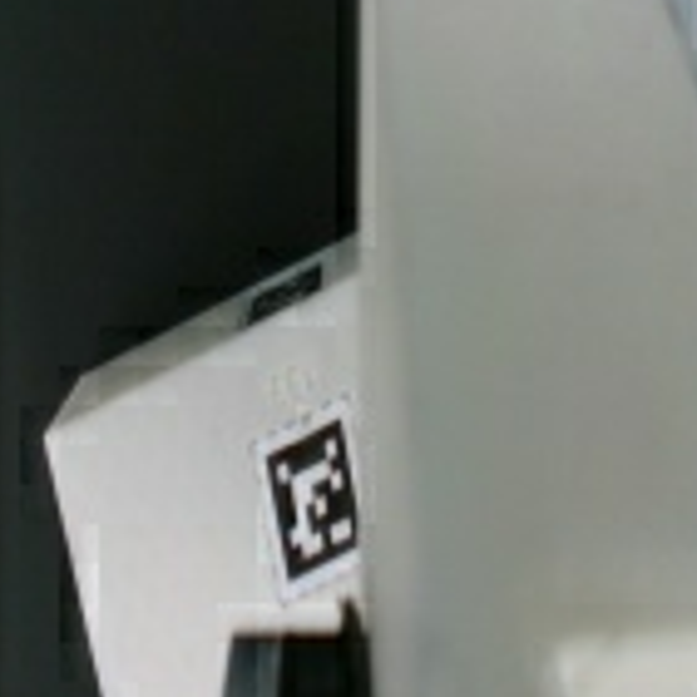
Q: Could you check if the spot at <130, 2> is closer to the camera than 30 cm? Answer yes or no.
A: yes
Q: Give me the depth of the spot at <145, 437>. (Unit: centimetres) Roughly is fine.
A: Somewhere near 19 cm.
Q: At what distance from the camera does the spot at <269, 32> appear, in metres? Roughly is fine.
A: That's 0.21 m.
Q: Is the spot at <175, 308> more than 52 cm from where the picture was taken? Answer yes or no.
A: no
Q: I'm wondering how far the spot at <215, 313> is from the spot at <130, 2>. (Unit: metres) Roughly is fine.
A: Estimated: 0.05 m.
